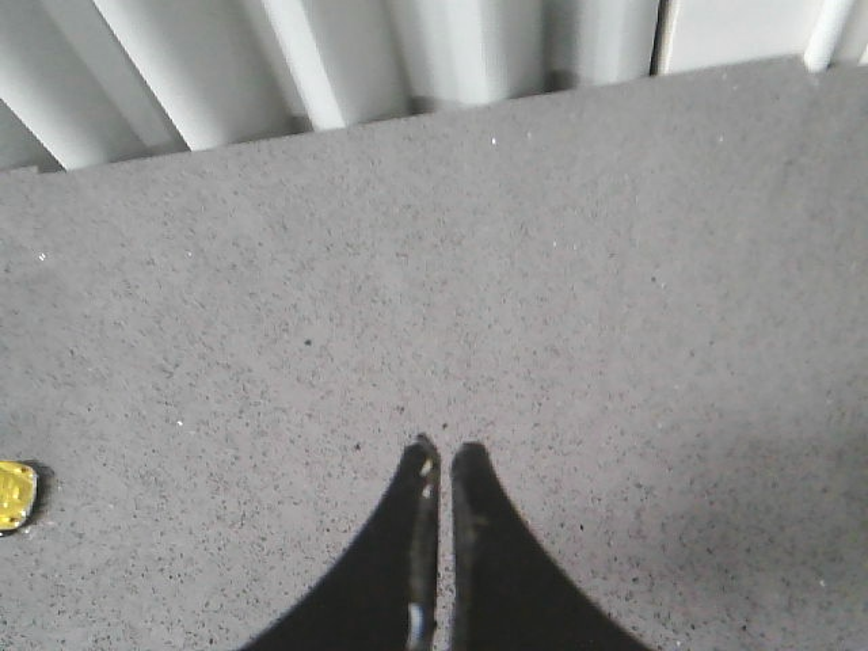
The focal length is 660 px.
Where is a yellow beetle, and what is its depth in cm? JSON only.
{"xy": [16, 494], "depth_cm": 44.3}
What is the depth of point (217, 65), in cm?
55.7
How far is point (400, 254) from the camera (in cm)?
51.6
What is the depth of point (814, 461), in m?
0.39
